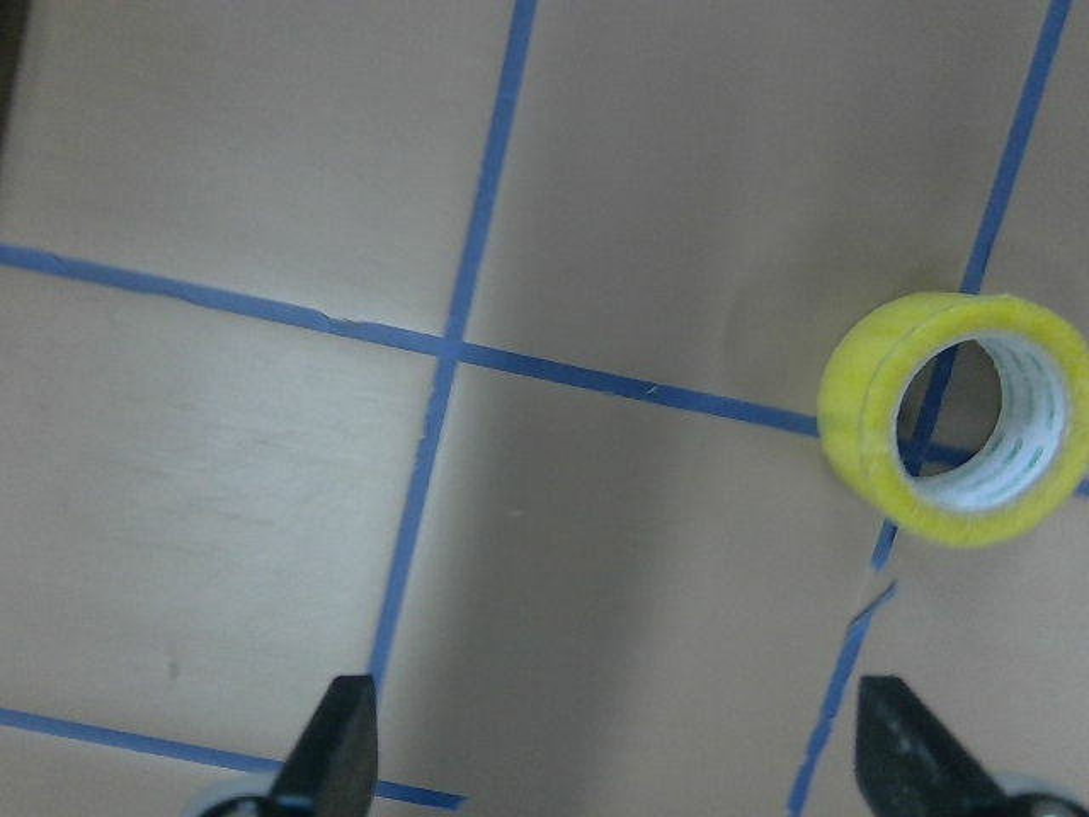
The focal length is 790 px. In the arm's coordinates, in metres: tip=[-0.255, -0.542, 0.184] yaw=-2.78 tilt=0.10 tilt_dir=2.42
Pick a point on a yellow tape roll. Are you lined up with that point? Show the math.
Yellow tape roll: at (989, 501)
Spot straight below the gripper: (556, 455)
Offset right in the image: about 0.190 m
Offset up in the image: about -0.021 m
Image right, in the arm's axes = (cos(yaw), sin(yaw)) = (cos(-2.78), sin(-2.78)) = (-0.935, -0.354)
Image up, in the arm's axes = (-sin(yaw), cos(yaw)) = (0.354, -0.935)
Move = offset right * image right + offset up * image up = 0.190 * (-0.935, -0.354) + (-0.021) * (0.354, -0.935) = (-0.185, -0.048) m
Goal = tip + move = (-0.255, -0.542) + (-0.185, -0.048) = (-0.440, -0.590) m
Distance to move = sqrt((-0.185)^2 + (-0.048)^2) = 0.191 m
Lined up (within 0.02 m)? 0.191 >= 0.02, so no
